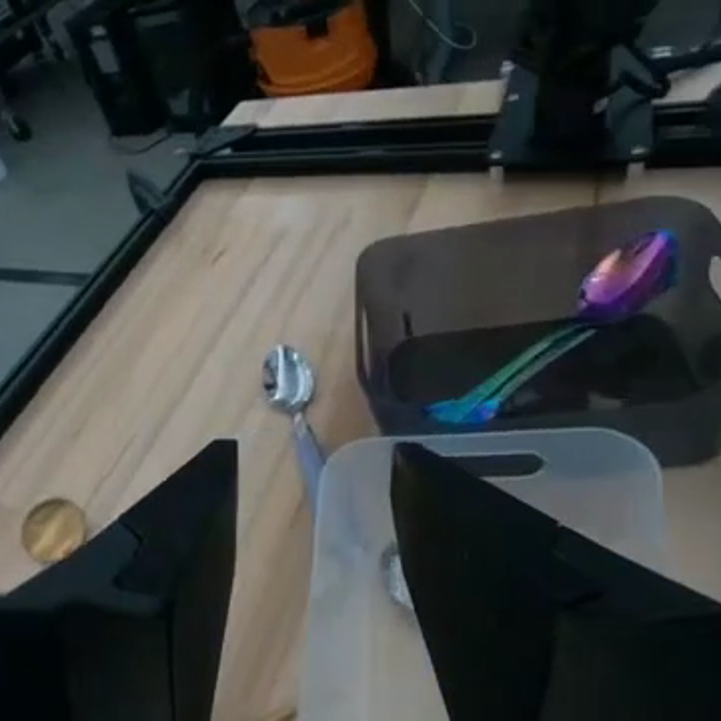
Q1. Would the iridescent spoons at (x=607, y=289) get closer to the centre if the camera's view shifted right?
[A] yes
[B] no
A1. A

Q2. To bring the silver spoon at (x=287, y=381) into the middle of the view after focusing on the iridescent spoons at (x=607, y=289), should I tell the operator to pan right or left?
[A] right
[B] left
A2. B

